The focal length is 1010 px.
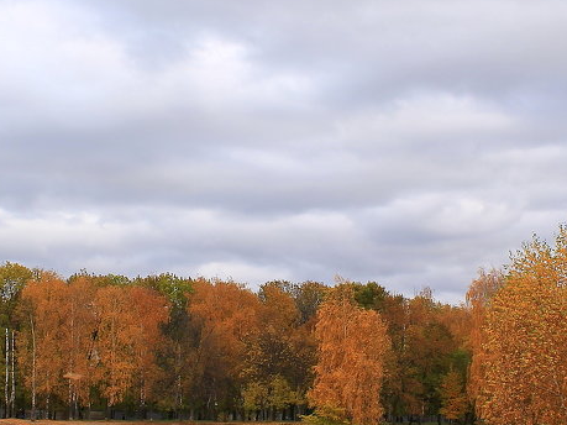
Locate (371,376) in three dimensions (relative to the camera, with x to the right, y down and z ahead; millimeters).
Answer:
(5800, 10855, 66638)

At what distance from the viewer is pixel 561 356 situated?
2939 cm

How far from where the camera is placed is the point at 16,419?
7411 cm

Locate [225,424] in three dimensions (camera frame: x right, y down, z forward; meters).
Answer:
(-4.42, 16.13, 76.30)

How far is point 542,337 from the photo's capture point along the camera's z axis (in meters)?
29.5

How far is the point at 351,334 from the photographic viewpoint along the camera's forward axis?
6700 cm

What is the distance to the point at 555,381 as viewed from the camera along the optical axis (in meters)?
29.2

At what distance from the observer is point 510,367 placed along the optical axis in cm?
2986

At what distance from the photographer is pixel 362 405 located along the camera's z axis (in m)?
66.2

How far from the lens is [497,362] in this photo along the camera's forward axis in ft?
100

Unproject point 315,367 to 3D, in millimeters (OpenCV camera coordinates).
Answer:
(2183, 10580, 68553)

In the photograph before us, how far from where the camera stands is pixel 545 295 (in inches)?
1183
